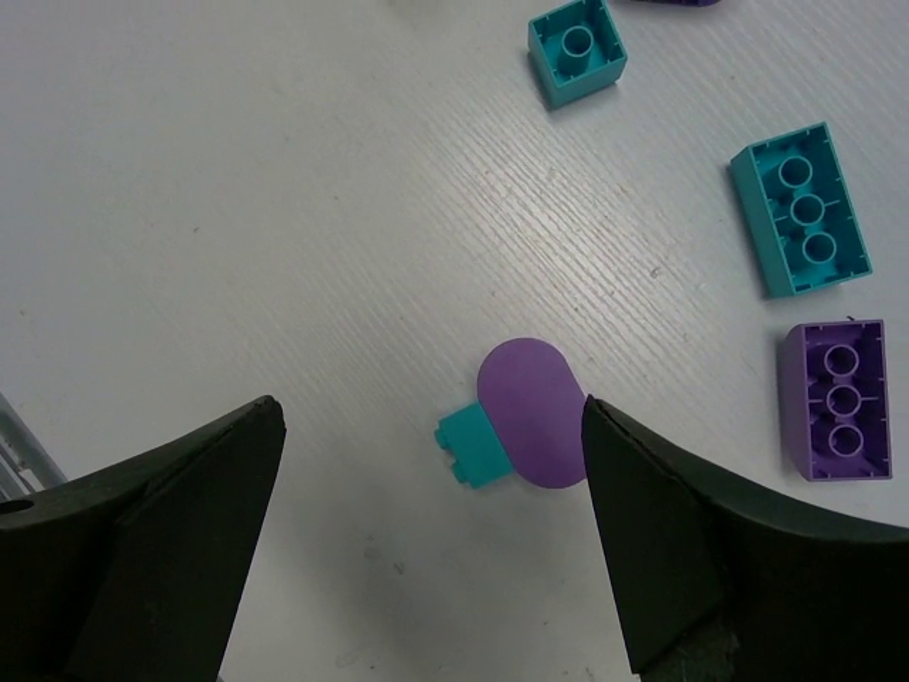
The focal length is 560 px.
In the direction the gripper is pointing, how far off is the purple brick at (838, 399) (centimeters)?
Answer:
I'd say 4.6 cm.
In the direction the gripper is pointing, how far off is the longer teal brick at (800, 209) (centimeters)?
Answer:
I'd say 10.8 cm.
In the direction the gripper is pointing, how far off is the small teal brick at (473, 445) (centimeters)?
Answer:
I'd say 3.1 cm.
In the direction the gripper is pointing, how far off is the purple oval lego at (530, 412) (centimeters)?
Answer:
I'd say 4.0 cm.
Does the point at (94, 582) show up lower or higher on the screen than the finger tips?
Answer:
In the shot, the point at (94, 582) appears lower than the finger tips.
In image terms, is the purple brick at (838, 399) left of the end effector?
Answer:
no
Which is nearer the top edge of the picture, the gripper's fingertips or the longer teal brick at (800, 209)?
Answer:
The longer teal brick at (800, 209) is closer to the top edge than the gripper's fingertips.
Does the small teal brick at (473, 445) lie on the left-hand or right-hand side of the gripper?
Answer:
My answer: right.
